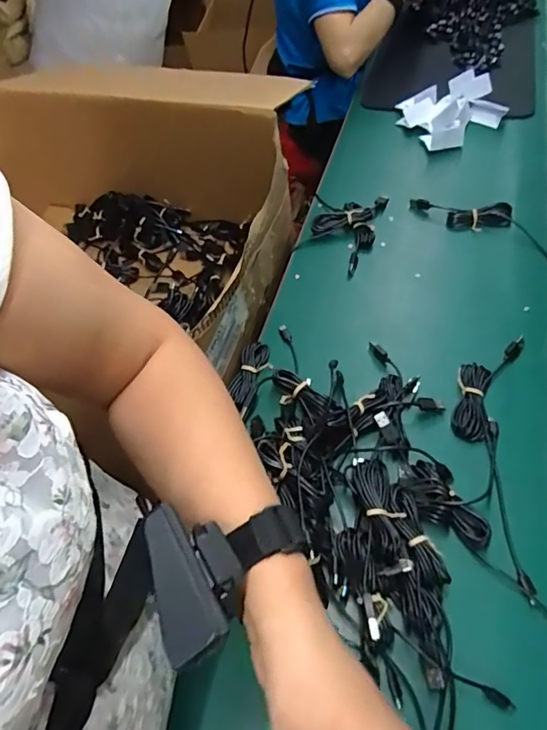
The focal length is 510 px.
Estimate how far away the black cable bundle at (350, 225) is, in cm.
74.3
